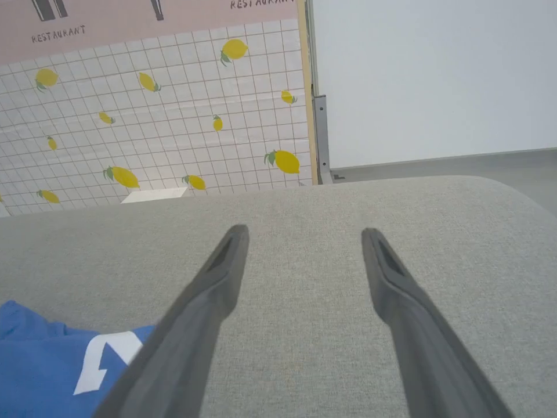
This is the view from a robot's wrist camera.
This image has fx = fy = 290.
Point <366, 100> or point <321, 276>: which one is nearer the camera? point <321, 276>
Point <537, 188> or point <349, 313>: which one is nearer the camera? point <349, 313>
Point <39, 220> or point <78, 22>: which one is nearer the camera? point <39, 220>
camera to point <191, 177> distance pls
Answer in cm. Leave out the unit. 95.3
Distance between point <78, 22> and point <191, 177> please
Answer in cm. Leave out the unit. 49.1
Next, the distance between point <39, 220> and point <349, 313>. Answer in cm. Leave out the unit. 51.4
